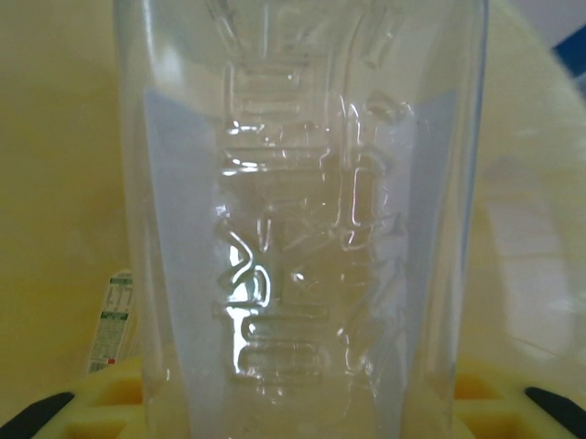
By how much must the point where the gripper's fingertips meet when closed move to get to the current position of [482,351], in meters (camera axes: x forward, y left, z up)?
(0.069, -0.084, -0.026)

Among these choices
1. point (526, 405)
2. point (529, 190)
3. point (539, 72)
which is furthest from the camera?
point (529, 190)

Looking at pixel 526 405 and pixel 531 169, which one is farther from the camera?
pixel 531 169

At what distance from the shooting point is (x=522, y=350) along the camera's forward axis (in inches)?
5.78

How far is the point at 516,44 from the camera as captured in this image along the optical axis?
13.5cm

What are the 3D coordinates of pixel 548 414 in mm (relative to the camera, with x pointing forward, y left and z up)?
(60, -43, -33)

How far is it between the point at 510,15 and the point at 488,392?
0.442 feet

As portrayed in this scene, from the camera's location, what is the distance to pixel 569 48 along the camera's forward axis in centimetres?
29.9

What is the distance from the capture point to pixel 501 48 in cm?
13.8

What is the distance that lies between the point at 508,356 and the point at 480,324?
0.02 metres

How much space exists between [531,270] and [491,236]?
2.6 cm

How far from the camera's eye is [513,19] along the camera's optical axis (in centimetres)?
13.3

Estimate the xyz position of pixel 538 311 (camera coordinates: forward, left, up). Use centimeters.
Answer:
(14.4, -9.9, -3.7)

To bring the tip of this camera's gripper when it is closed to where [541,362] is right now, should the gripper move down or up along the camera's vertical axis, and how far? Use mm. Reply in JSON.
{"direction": "down", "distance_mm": 21}

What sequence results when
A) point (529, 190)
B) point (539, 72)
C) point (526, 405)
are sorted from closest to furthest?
point (526, 405) < point (539, 72) < point (529, 190)

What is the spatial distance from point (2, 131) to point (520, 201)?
279 millimetres

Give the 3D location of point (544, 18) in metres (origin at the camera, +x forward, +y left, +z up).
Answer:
(0.248, -0.174, 0.139)

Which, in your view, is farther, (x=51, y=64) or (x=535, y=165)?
(x=51, y=64)

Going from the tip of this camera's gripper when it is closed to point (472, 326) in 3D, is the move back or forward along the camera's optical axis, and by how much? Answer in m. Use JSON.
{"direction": "forward", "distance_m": 0.080}

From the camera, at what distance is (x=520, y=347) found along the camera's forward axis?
0.15 metres

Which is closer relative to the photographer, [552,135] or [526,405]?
[526,405]

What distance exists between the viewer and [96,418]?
60 millimetres

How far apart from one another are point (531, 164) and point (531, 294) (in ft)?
0.18

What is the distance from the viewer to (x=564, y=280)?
0.14m

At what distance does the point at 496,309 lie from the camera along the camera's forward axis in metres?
0.16

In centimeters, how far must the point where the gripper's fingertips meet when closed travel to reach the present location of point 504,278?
11.8
